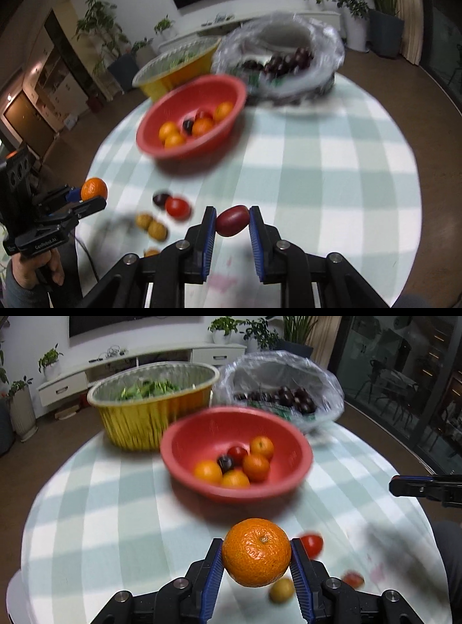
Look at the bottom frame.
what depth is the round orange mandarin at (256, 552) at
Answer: about 9.7 cm
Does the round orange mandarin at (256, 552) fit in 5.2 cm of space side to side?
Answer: yes
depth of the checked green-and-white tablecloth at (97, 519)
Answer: about 19.7 cm
